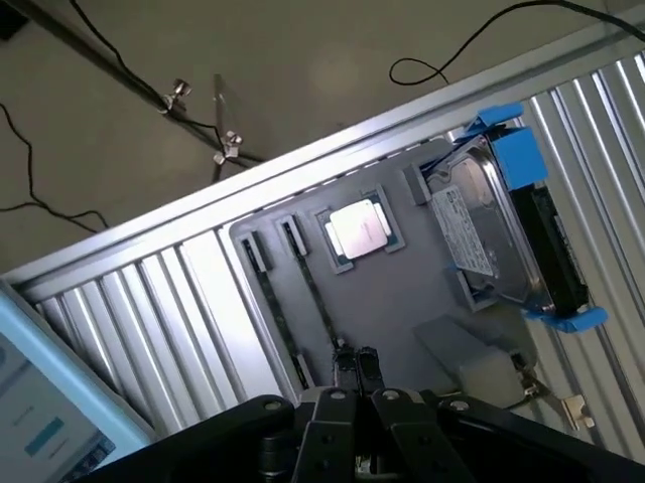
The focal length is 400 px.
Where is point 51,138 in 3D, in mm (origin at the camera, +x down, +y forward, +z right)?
(-330, 1203, -827)

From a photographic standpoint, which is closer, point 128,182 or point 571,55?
point 571,55

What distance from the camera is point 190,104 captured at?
1196 millimetres

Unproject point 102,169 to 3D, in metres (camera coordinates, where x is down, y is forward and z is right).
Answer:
(-0.233, 1.198, -0.668)

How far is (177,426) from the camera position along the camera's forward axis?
35.3 centimetres

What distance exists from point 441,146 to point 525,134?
0.155m

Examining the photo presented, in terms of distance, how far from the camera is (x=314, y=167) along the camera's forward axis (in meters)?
0.352

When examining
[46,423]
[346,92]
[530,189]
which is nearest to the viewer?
[530,189]

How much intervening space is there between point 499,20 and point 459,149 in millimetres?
1204

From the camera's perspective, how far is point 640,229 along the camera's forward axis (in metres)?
0.344

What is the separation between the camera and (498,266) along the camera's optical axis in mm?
233

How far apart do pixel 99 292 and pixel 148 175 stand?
93.5 centimetres

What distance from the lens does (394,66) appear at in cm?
117.9

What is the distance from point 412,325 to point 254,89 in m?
1.045

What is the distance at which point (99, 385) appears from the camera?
0.323 metres

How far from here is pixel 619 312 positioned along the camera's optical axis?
0.345 metres

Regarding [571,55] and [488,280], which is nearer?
[488,280]

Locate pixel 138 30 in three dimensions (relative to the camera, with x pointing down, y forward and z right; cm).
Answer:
(-66.3, 120.6, -56.3)

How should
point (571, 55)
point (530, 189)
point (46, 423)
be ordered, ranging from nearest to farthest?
1. point (530, 189)
2. point (46, 423)
3. point (571, 55)

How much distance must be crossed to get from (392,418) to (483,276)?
0.199 metres

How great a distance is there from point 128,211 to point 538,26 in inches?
52.92

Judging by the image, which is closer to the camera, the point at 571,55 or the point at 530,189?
the point at 530,189

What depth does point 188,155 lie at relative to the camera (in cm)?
119.2
